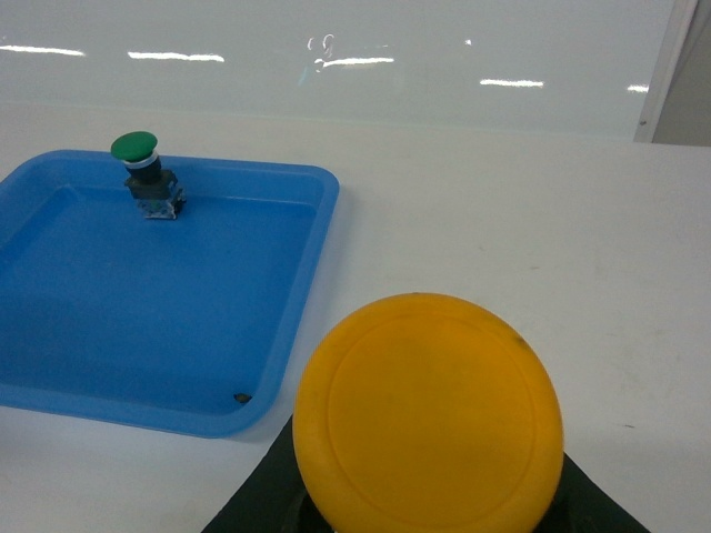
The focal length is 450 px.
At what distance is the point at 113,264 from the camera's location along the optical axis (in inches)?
15.30

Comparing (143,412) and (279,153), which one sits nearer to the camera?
(143,412)

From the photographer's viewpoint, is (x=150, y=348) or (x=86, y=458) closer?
(x=86, y=458)

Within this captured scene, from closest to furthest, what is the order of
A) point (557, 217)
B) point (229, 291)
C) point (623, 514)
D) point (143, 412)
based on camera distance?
point (623, 514) → point (143, 412) → point (229, 291) → point (557, 217)

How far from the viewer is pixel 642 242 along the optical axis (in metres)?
0.391

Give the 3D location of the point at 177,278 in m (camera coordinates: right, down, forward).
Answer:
(-0.157, 0.000, 0.375)

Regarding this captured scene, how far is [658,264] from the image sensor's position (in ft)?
1.227

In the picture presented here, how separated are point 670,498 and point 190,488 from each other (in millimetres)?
287

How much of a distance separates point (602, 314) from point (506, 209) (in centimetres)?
13.3

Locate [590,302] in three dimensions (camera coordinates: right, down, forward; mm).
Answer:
(181, 20, 351)

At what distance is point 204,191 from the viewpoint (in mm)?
437

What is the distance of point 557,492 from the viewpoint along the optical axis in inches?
2.51

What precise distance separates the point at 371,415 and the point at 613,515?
36mm

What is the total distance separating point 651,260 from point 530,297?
117 millimetres

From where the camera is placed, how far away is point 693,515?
0.835 ft

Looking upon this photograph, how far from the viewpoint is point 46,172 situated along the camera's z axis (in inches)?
17.71

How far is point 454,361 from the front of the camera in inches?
2.60
